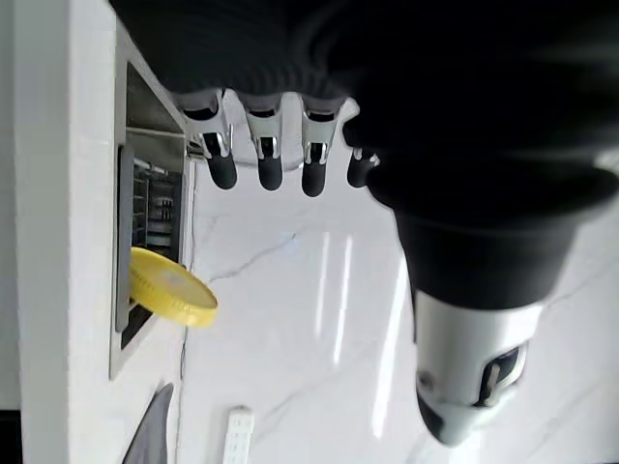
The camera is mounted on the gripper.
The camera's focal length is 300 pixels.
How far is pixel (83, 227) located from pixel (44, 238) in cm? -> ~3.1 cm
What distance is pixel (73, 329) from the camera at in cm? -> ~25.5 cm
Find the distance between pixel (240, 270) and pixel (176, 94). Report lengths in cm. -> ~74.8 cm
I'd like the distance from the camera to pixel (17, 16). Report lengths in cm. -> ~20.5 cm
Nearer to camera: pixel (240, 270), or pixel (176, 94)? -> Pixel (176, 94)
